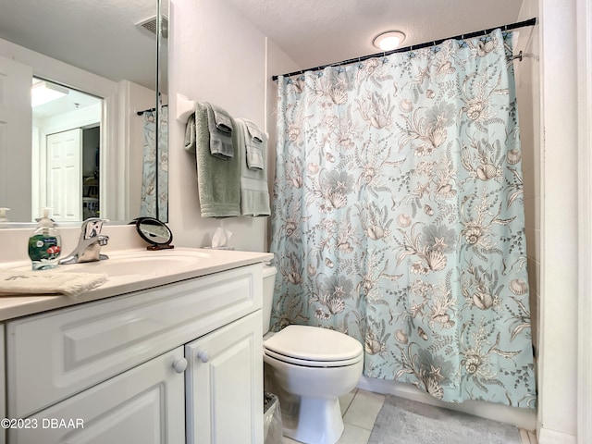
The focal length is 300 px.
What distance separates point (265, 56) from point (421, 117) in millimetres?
1101

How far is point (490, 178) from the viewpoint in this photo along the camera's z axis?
143 cm

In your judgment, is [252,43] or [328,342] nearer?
[328,342]

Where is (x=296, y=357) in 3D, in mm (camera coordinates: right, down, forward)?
(2, 582, 1284)

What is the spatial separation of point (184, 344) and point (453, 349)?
1.30m

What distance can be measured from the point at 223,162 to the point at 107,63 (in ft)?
1.90

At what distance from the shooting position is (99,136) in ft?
3.68

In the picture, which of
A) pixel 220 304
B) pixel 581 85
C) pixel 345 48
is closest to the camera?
pixel 220 304

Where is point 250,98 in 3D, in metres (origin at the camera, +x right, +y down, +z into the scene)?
(-0.29, -0.77, 1.86)

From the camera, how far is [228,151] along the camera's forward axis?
1440 millimetres

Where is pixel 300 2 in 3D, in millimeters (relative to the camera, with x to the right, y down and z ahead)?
(23, -1200, 1633)

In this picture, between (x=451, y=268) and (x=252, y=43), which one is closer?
(x=451, y=268)

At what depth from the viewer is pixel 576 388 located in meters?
1.22

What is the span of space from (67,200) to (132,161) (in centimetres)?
29

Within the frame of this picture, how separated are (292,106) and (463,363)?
1758mm

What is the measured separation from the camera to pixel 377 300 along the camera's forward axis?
5.39 feet

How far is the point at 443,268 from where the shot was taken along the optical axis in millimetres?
1487

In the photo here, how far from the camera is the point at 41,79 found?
3.15 feet

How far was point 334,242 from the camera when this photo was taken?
1785 mm

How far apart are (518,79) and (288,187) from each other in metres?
1.44

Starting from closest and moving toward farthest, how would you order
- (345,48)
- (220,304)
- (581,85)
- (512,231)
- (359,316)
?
(220,304), (581,85), (512,231), (359,316), (345,48)

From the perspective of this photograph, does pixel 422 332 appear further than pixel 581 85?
Yes

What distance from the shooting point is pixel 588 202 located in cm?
112
